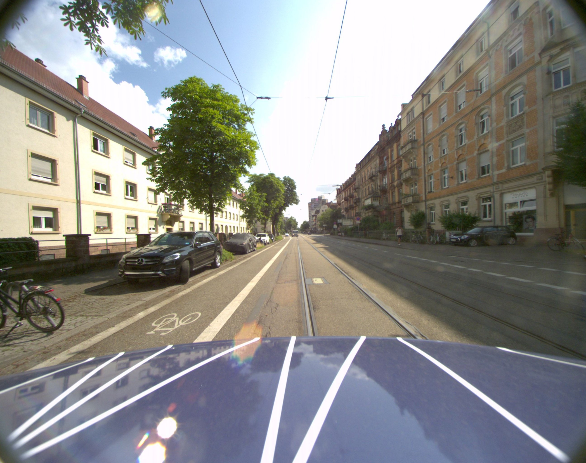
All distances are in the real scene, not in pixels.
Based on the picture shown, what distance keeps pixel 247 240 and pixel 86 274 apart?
9.70 meters

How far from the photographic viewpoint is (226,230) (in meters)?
44.4

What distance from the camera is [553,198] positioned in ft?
45.4

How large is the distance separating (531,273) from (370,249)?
9655 mm

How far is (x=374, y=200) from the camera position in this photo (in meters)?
41.7

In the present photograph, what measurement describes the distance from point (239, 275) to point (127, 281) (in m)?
3.64

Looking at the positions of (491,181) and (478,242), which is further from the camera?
(491,181)

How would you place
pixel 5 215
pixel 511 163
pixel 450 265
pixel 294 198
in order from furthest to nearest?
pixel 294 198
pixel 511 163
pixel 5 215
pixel 450 265

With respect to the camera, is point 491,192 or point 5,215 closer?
point 5,215

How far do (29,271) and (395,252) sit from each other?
1723 centimetres

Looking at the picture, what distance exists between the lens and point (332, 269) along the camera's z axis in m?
8.66

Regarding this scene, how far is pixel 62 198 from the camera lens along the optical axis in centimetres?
1303

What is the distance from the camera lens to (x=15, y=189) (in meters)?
10.9

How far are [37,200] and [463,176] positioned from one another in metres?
34.4

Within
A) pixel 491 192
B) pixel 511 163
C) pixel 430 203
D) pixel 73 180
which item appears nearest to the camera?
pixel 73 180

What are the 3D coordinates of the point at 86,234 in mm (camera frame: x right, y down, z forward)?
(-14603, 19, 14460)

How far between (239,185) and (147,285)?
8954 mm

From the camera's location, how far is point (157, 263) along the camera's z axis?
6141 mm

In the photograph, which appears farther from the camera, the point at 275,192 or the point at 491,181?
the point at 275,192

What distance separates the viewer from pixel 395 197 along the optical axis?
35745mm

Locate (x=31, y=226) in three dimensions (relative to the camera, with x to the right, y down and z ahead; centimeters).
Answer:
(-1464, -39, 1148)

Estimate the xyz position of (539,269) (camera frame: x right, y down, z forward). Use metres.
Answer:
(9.05, 1.32, 7.60)

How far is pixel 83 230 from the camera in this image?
46.9 feet
